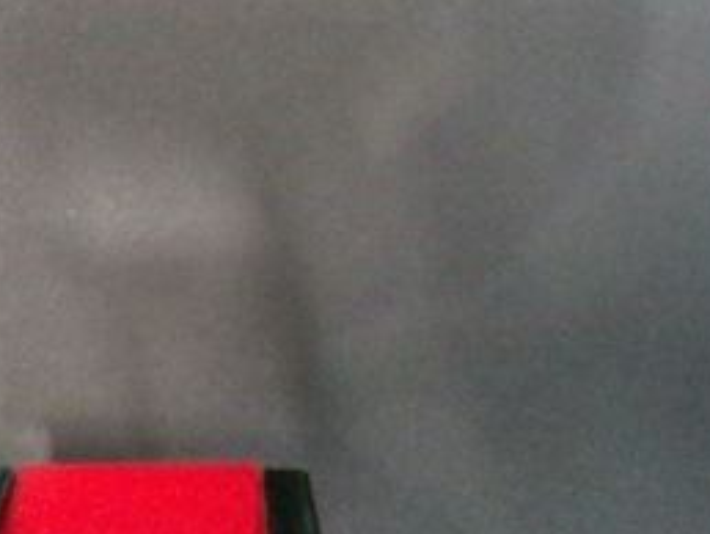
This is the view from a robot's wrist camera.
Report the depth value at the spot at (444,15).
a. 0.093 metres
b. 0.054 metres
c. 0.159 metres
c.

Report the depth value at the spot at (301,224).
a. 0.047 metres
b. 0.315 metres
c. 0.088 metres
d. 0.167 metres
d.

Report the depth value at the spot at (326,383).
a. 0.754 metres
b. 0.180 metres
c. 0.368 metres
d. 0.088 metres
b.

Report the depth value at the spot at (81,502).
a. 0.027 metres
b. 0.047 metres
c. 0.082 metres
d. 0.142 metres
d.

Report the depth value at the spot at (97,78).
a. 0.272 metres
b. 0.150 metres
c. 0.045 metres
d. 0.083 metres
b.

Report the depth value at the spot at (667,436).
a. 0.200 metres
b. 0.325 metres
a.

